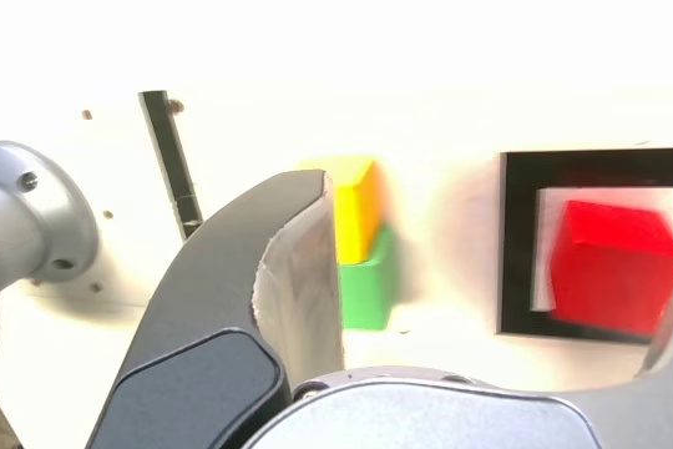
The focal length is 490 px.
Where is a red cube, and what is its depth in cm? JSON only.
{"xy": [616, 263], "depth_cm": 19.4}
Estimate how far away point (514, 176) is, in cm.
22.7
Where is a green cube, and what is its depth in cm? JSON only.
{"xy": [370, 282], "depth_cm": 23.4}
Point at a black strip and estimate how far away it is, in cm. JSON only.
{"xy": [153, 100], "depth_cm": 26.8}
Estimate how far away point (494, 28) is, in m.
0.202
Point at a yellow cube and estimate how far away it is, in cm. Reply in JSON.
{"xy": [359, 206], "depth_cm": 21.8}
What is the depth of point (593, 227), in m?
0.204
